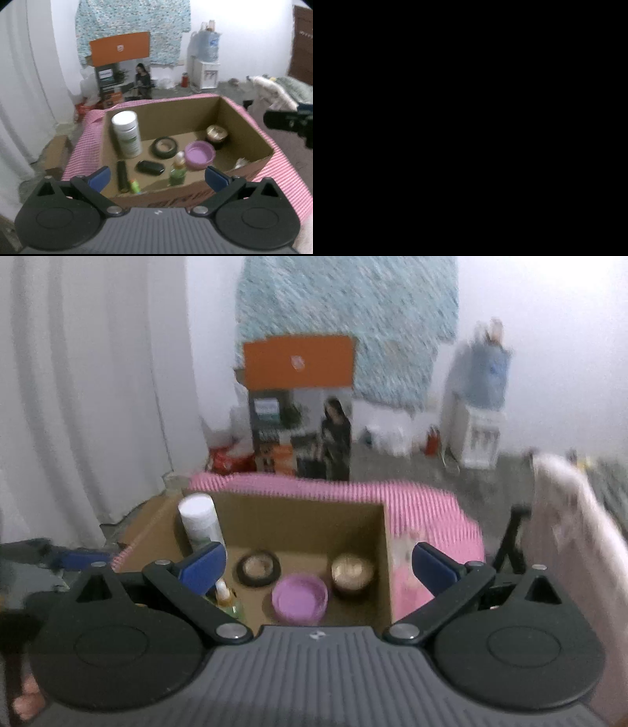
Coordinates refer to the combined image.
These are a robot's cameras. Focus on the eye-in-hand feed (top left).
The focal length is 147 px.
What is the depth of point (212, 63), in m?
1.46
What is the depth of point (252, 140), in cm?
26.2
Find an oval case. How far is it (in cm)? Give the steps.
Location: (150, 167)
Opposite edges: (136, 165), (164, 170)
Apparent size = sqrt((164 - 136)^2 + (170 - 165)^2) = 28 px
True size: about 6.3 cm
Depth = focal length * true size / apparent size = 147 * 6.3 / 28 = 33.1 cm
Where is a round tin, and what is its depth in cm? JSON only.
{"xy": [216, 134], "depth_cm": 33.9}
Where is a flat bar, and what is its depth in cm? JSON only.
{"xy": [122, 179], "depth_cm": 28.4}
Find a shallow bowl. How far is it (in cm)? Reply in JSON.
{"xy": [199, 154], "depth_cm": 34.1}
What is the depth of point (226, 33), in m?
1.39
